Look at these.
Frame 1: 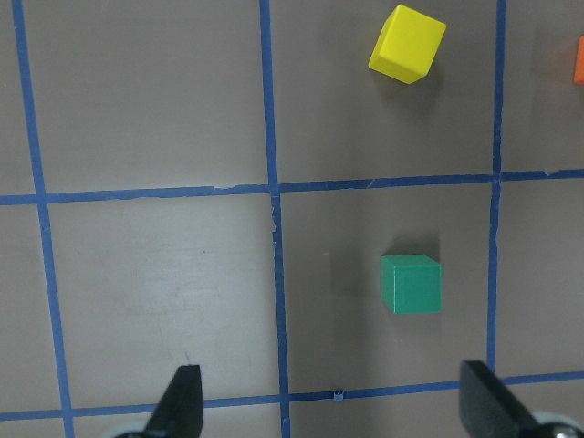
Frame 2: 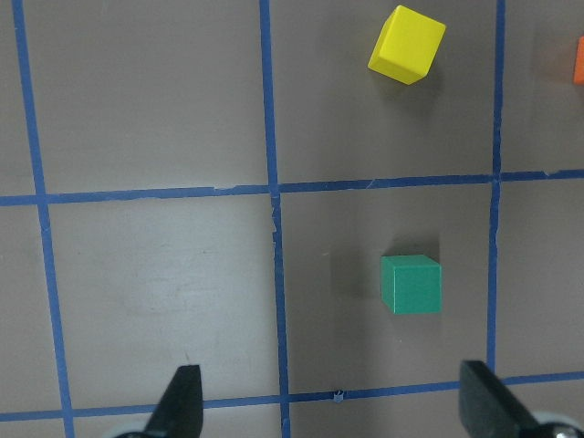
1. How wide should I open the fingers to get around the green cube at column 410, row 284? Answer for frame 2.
0.063 meters
